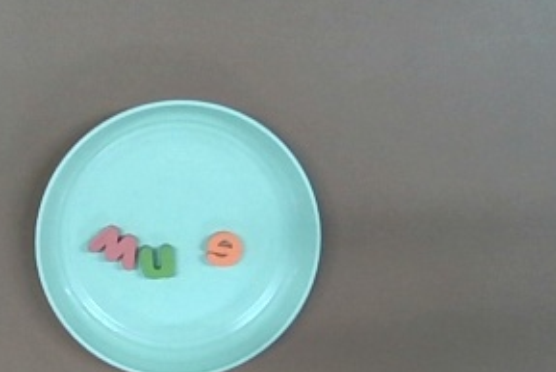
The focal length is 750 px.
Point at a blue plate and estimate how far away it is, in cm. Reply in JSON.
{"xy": [174, 174], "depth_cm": 52.2}
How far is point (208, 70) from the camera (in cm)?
50.9
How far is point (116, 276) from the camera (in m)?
0.540
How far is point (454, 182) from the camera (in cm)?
54.3
